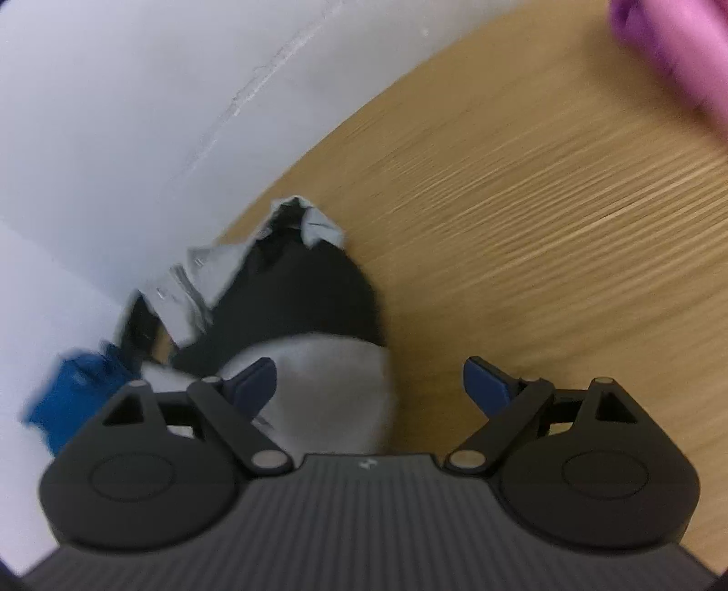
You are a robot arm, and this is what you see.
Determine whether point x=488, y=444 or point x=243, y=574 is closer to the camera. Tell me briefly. Between point x=488, y=444 and point x=243, y=574, the one more in the foreground is point x=243, y=574.
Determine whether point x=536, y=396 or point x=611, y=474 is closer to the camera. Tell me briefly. Between point x=536, y=396 and point x=611, y=474, the one more in the foreground is point x=611, y=474.
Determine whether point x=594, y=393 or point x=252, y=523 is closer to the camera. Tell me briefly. Between point x=594, y=393 and point x=252, y=523, the one more in the foreground is point x=252, y=523.
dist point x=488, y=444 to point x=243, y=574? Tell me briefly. Point x=488, y=444 and point x=243, y=574 are 0.054 m apart.
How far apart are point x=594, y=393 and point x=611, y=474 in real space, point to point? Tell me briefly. Taking depth into account, point x=594, y=393 and point x=611, y=474 are 0.031 m apart.
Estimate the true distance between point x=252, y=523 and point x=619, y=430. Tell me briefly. As the crow flies, point x=252, y=523 to point x=619, y=430 is 0.081 m.
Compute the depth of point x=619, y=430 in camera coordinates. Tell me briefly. Measured from the camera, point x=619, y=430 is 0.061 m away.
